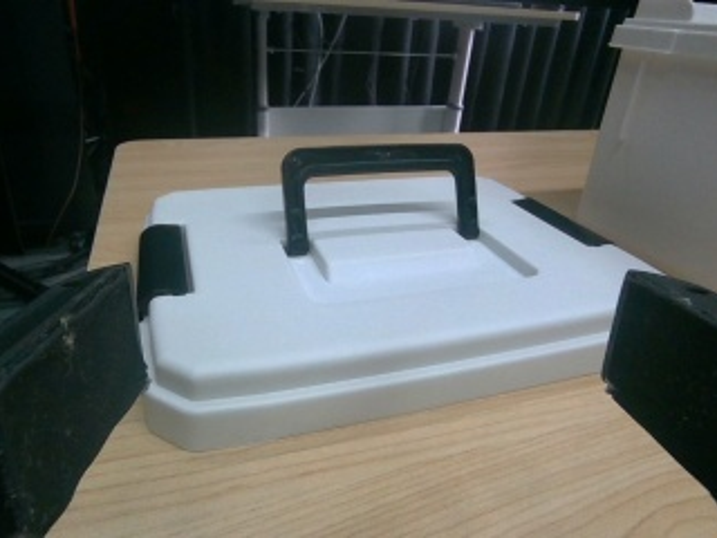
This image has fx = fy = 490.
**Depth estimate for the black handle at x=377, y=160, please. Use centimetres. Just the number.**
24.6

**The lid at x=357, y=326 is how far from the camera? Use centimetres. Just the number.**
18.3

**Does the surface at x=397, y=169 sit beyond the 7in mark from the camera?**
Yep.

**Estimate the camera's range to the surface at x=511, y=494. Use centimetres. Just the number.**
15.6

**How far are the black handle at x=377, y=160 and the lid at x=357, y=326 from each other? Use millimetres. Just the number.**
99

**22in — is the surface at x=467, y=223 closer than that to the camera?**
Yep.

